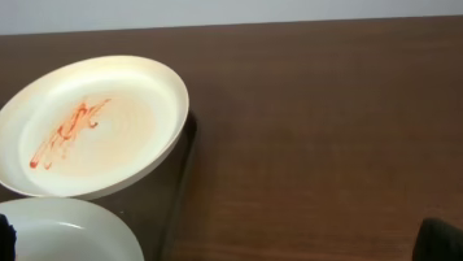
Which way, right or left, should the plate @ (83,131) be shifted to be centred horizontally in the image?
A: right
B: left
Answer:
A
Is the plate @ (83,131) down or up from the smaller dark tray @ (144,203) as it appears in the image?
A: down
B: up
Answer:
B
What lateral direction should the gripper take to approach the smaller dark tray @ (144,203)?
A: left
B: right
Answer:
A
